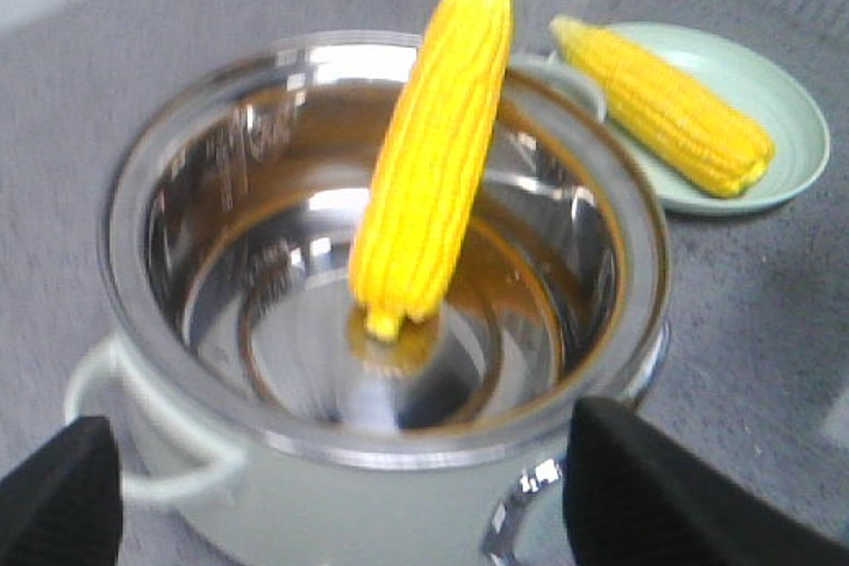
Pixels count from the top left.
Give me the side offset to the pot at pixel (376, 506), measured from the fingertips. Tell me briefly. About 1.6 centimetres right, I think.
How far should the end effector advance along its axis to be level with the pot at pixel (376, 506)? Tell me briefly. The pot at pixel (376, 506): 13.1 centimetres.
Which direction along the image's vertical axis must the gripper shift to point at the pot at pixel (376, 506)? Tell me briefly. Should be down.
